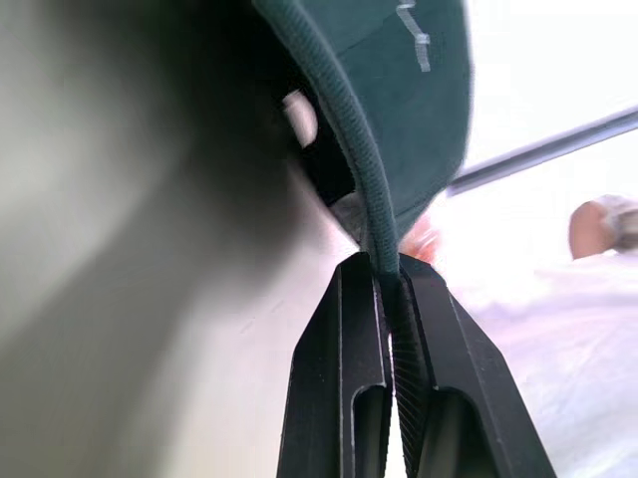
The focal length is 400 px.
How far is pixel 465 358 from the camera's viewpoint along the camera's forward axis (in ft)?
0.20

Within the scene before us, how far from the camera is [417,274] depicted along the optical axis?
0.08 m

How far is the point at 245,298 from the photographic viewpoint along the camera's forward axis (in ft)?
0.43

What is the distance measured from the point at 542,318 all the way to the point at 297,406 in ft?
1.77

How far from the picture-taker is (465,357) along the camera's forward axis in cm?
6.2

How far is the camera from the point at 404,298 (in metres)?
0.07

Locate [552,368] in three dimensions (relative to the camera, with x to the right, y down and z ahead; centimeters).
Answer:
(27.3, 14.9, 44.5)

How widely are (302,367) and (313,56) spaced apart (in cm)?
5.2

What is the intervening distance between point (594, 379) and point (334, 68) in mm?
503

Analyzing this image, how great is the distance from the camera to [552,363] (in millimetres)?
449

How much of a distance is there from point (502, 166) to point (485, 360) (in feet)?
2.96

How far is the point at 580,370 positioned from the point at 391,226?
47.8 centimetres

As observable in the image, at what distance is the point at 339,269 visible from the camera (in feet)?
0.27

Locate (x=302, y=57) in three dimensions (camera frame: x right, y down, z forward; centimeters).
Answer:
(-0.2, -3.1, 6.7)

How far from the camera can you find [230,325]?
0.412 ft

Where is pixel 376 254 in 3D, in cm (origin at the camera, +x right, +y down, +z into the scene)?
(1.3, 0.3, 8.0)

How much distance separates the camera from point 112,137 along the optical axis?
0.10m
